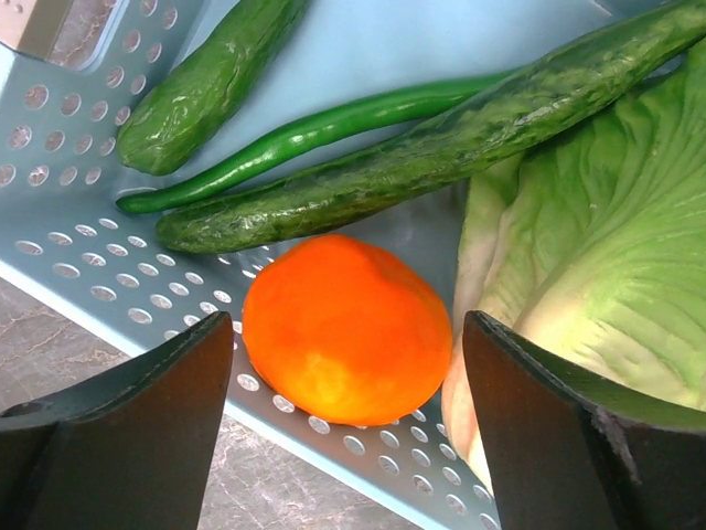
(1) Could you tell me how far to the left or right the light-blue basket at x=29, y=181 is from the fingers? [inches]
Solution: left 4.5
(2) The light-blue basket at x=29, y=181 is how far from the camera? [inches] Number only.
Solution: 6.6
